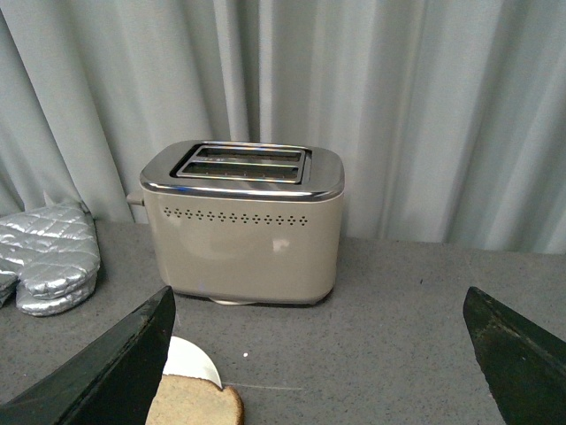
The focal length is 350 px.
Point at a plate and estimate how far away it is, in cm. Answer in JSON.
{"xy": [187, 360], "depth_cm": 39.8}
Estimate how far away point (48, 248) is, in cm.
55.2
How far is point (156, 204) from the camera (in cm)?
41.1
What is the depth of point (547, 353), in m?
0.07
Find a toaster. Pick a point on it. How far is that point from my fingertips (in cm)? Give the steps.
Where the fingertips would meet: at (311, 296), depth: about 10.0 cm
Toaster: at (244, 216), depth: about 40.2 cm
Ahead = object depth - fingertip depth = 40.2 - 10.0 = 30.2 cm
Right of the fingertips: about -5.2 cm
Down from the fingertips: about -2.3 cm
Total distance = sqrt(ahead^2 + right^2 + down^2) = sqrt(30.2^2 + (-5.2)^2 + (-2.3)^2) = 30.7 cm
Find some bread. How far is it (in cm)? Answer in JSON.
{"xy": [186, 400], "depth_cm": 34.8}
